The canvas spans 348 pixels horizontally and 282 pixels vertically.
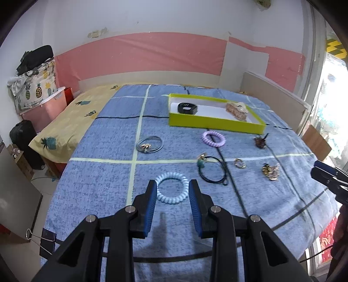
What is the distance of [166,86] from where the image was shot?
0.56 m

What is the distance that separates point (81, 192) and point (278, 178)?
36.6 centimetres

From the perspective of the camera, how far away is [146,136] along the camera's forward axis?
0.907 feet

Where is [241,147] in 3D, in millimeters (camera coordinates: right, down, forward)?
(156, -3, 274)

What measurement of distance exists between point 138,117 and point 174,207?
0.822 ft

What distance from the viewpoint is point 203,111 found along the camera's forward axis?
39.0 centimetres

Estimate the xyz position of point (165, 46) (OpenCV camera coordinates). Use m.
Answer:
(-0.073, -1.078, 1.096)

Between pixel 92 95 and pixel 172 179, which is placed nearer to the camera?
pixel 172 179

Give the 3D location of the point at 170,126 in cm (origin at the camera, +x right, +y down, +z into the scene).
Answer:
(-0.3, -5.2, 31.1)

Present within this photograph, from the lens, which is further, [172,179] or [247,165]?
[247,165]

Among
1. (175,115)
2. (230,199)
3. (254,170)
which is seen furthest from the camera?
(175,115)

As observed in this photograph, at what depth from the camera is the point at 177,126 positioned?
31.4cm

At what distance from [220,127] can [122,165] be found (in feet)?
0.80

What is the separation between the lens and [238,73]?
127.4 cm

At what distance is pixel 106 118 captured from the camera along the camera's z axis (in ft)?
1.07

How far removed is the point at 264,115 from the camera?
456 millimetres

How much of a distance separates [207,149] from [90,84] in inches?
65.77

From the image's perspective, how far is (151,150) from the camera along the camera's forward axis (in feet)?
0.80

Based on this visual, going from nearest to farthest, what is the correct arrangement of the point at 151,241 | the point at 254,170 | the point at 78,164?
1. the point at 151,241
2. the point at 78,164
3. the point at 254,170

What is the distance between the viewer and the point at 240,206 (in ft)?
0.55

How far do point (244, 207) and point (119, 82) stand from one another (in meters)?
1.61

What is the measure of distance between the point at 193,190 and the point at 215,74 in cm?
158.9

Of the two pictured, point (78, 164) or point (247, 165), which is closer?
point (78, 164)
